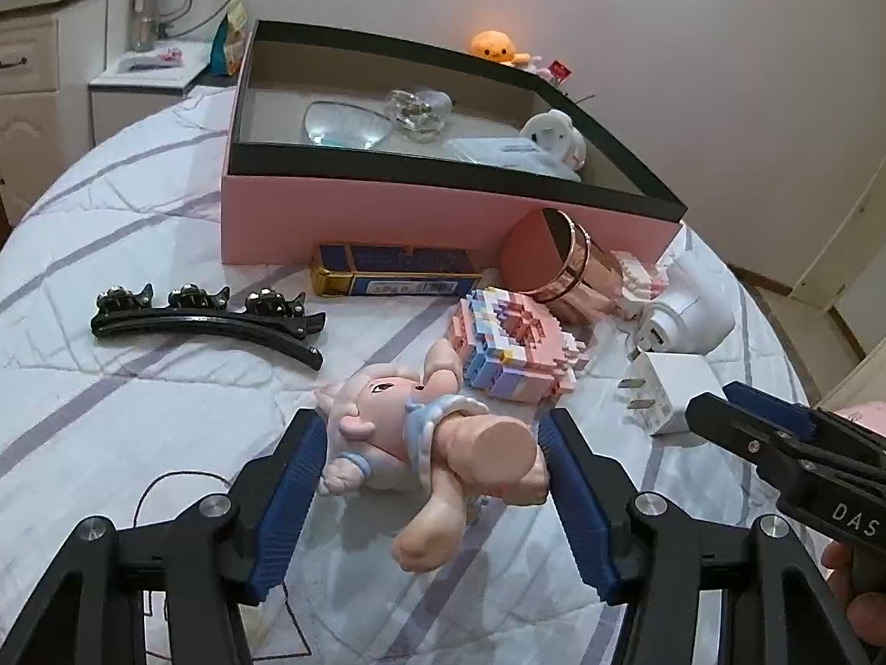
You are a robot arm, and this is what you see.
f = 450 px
In the real scene, the small doll seen at [400, 432] and the pink brick model seen at [517, 353] are separated by seventy-two millimetres, point to point.
Of the black hair clip and the rose-gold cup, the one with the larger depth is the rose-gold cup.
The real width of the pink brick model is roughly fifty-nine millimetres.
